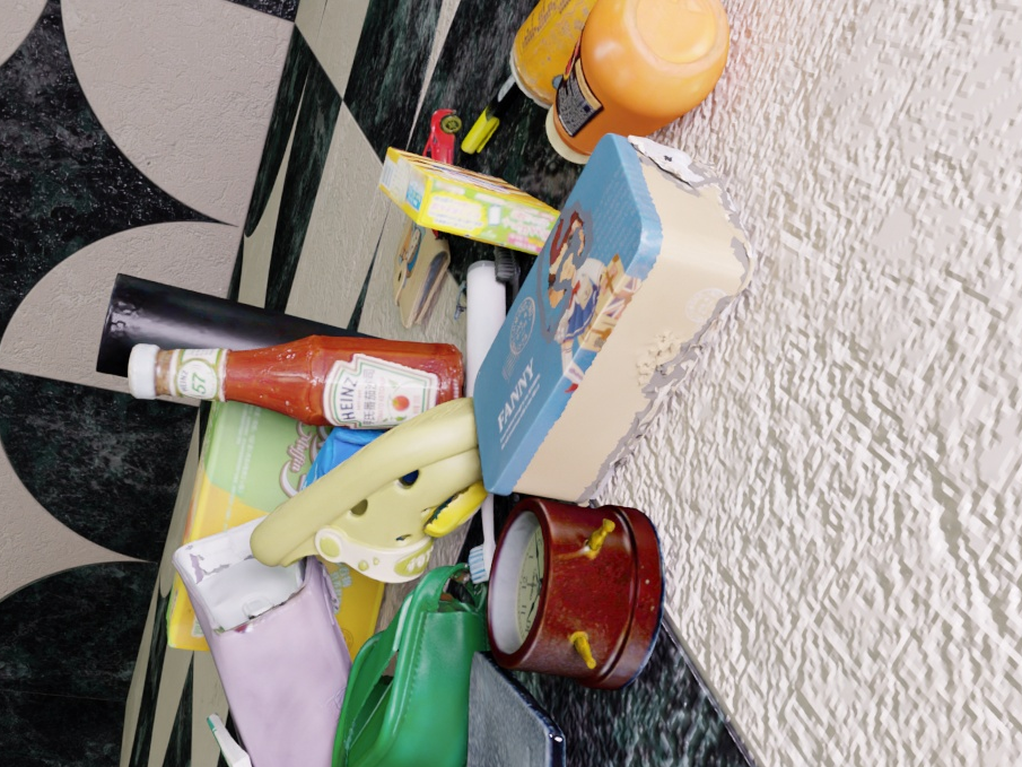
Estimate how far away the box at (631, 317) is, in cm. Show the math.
Opposite edges: (683, 152), (500, 493)
Physical size ~ 18.2 cm
Size in pixels = sqrt((683 - 500)**2 + (493 - 152)**2) = 387 px
Focal length ~ 1040 px
Depth = focal length * physical size / size in pixels = 1040 * 18.2 / 387 = 48.9 cm
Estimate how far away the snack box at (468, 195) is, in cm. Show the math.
Opposite edges: (379, 180), (551, 230)
Physical size ~ 11.8 cm
Size in pixels = sqrt((551 - 379)**2 + (230 - 180)**2) = 179 px
Depth = focal length * physical size / size in pixels = 1040 * 11.8 / 179 = 68.6 cm
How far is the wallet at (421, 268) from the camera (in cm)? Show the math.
Opposite edges: (432, 229), (406, 328)
Physical size ~ 8.7 cm
Size in pixels = sqrt((432 - 406)**2 + (328 - 229)**2) = 102 px
Depth = focal length * physical size / size in pixels = 1040 * 8.7 / 102 = 88.7 cm
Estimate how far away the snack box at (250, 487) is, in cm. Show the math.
Opposite edges: (207, 422), (205, 651)
Physical size ~ 18.0 cm
Size in pixels = sqrt((207 - 205)**2 + (651 - 422)**2) = 229 px
Depth = focal length * physical size / size in pixels = 1040 * 18.0 / 229 = 81.7 cm
